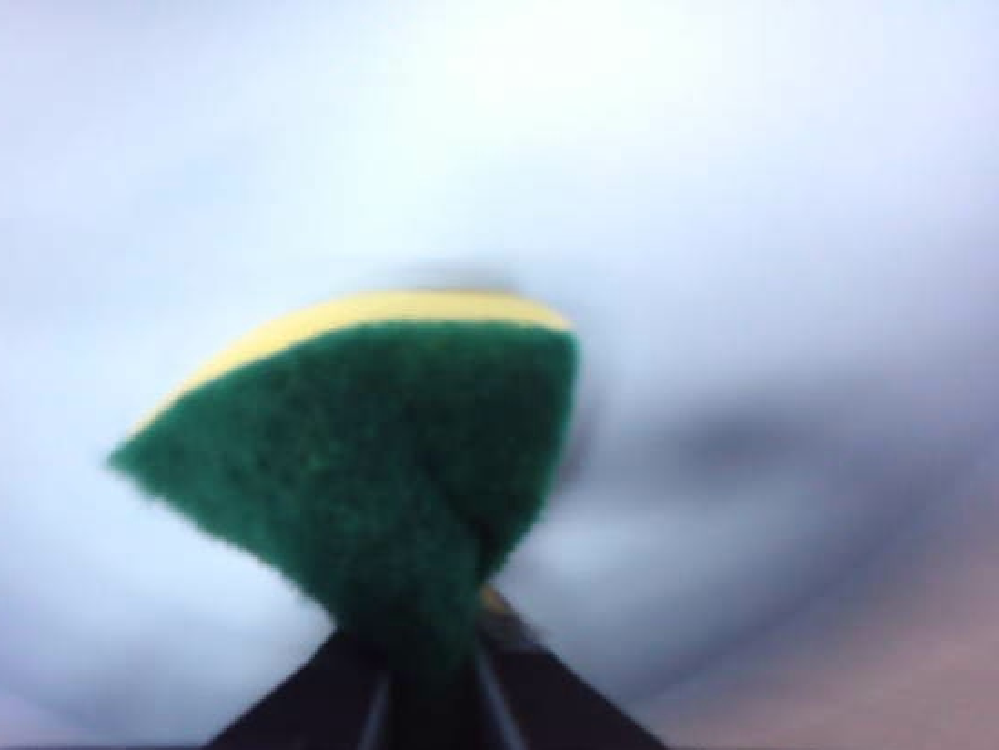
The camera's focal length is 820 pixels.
the sponge at [370, 445] width (real): 59 mm.
